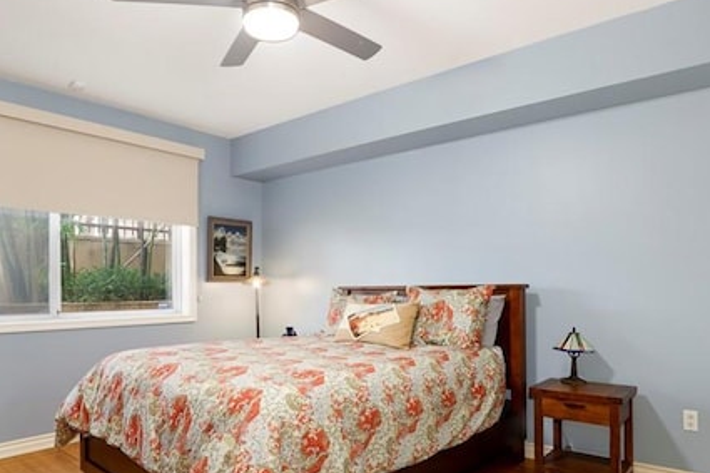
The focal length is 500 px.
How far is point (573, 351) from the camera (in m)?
2.934
